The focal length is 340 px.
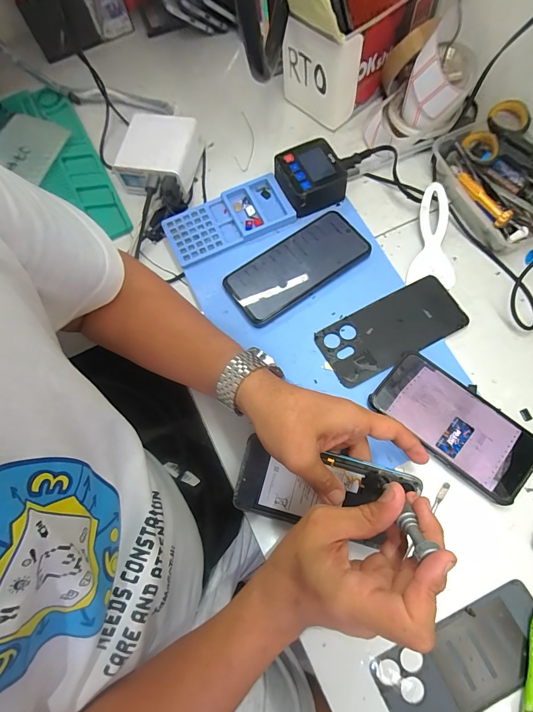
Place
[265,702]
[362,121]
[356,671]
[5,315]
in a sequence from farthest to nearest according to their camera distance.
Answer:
1. [362,121]
2. [265,702]
3. [356,671]
4. [5,315]

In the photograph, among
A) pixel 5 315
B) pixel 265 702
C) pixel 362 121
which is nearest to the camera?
pixel 5 315

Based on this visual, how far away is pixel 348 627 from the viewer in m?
0.171

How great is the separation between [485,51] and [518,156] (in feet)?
0.390

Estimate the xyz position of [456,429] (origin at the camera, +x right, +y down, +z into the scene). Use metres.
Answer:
(0.190, 0.078, 0.319)

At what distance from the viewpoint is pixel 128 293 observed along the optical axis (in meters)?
0.345

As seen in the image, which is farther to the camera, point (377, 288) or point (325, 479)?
point (377, 288)

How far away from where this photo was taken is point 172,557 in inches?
12.62

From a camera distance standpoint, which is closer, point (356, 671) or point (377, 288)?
point (356, 671)

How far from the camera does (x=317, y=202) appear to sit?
44.2 centimetres

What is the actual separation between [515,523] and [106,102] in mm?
728

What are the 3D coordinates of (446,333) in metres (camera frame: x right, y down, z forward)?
(0.199, -0.017, 0.374)

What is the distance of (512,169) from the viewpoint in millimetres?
432

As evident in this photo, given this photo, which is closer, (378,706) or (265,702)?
(378,706)

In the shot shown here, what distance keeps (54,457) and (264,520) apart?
188 millimetres

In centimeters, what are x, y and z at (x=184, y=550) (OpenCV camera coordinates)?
(-9.1, 22.0, 34.8)

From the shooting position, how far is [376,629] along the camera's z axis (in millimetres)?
159

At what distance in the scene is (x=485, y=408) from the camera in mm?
325

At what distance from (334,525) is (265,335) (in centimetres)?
22.4

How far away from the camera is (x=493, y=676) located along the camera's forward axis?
235 millimetres

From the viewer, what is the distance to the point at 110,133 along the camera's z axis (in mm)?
589

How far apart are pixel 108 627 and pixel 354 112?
0.653m

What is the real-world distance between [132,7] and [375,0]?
388 millimetres
